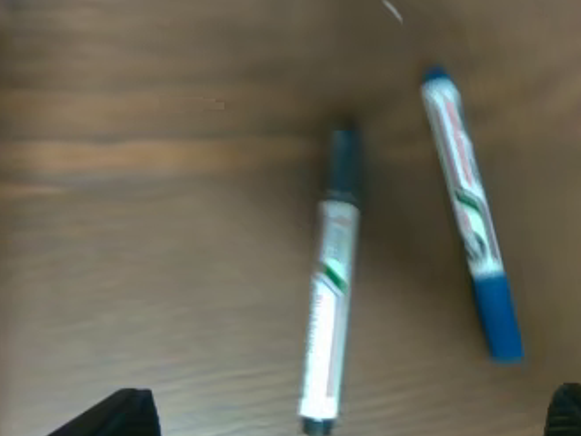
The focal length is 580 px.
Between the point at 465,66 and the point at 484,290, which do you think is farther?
the point at 465,66

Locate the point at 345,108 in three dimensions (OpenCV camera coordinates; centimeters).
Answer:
(2.7, -5.3, 27.8)

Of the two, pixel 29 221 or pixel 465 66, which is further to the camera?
pixel 465 66

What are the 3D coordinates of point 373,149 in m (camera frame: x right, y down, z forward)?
(0.041, -0.033, 0.274)

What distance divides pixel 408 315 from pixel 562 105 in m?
0.136

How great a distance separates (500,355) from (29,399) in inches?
8.02

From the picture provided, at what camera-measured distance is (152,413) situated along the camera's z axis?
0.318 feet

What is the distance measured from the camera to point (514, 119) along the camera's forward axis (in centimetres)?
28.1

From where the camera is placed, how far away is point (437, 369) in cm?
25.7

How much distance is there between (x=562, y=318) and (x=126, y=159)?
8.58 inches

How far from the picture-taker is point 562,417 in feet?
0.277

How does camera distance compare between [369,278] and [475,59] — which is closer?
[369,278]

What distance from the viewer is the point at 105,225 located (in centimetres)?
26.2

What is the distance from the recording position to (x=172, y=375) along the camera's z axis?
25.2cm

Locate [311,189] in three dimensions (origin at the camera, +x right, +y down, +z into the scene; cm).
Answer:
(1.1, -1.3, 26.9)

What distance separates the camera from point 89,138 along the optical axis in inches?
10.59

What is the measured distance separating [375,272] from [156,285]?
0.098 metres

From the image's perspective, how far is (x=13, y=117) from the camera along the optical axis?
0.269 m

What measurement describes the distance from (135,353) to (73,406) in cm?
3.2

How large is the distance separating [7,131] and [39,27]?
5.2 cm

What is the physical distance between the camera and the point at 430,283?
0.264 m
